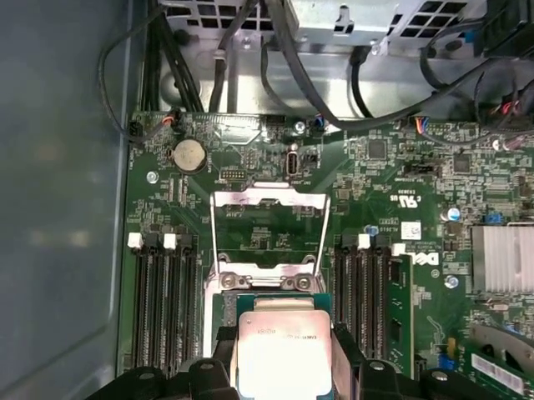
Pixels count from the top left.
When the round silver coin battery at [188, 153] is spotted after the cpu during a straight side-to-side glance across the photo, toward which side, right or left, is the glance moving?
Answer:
Left.
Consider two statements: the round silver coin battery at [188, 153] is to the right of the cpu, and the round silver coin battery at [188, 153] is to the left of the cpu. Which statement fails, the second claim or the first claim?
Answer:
The first claim.
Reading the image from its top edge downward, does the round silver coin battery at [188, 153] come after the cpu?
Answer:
No.
